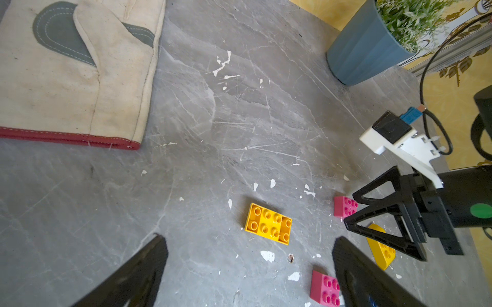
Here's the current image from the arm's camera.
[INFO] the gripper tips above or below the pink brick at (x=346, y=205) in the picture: below
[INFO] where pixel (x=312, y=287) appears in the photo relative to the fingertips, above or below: below
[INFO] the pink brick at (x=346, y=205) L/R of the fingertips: right
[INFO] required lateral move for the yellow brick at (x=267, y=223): right
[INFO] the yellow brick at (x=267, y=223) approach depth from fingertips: 0.09 m
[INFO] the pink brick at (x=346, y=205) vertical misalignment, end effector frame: down by 0.12 m
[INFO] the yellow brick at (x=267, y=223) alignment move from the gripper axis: right by 0.02 m, down by 0.09 m
